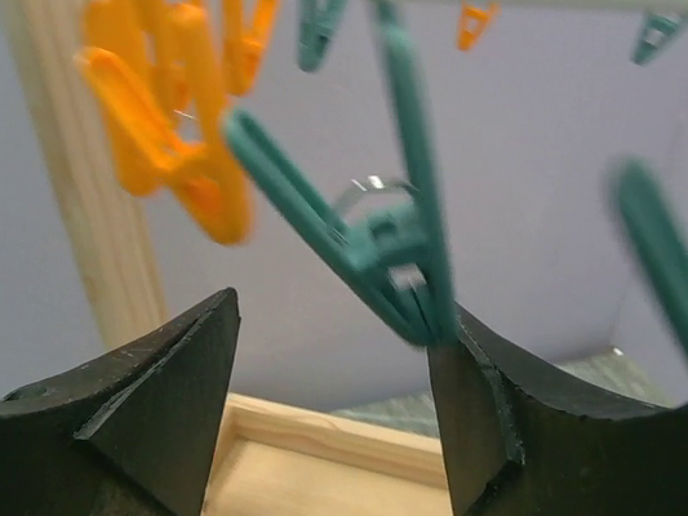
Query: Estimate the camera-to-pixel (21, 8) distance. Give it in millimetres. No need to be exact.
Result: ~218 millimetres
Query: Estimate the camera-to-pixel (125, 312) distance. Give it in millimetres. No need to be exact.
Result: ~310 millimetres
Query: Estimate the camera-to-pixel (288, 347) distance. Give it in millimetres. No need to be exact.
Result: ~545 millimetres
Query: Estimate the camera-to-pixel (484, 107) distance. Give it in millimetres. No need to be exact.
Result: ~464 millimetres
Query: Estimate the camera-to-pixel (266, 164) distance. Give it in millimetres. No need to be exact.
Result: ~96 millimetres
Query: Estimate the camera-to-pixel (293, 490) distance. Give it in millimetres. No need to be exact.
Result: ~482 millimetres
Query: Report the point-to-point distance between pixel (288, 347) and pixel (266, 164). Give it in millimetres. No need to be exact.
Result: ~465 millimetres
